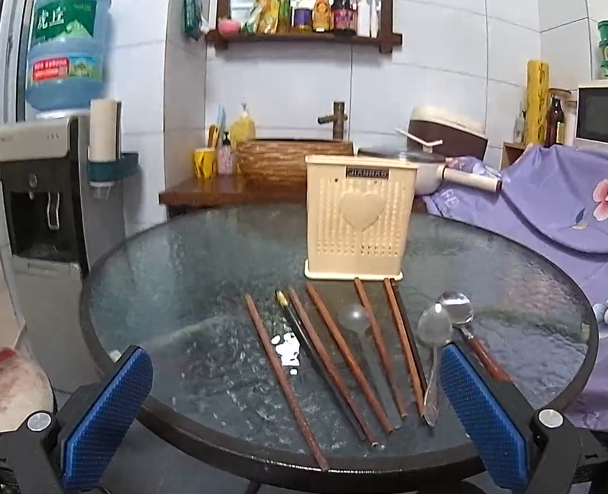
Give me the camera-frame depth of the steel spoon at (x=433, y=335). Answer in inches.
13 in

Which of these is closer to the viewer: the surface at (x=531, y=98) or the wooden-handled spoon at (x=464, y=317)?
the wooden-handled spoon at (x=464, y=317)

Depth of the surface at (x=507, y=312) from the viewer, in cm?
39 cm

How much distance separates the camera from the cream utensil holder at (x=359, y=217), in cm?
44 cm

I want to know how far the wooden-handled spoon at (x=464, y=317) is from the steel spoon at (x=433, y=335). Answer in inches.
2 in

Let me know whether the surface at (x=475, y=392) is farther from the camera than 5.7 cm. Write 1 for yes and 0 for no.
1

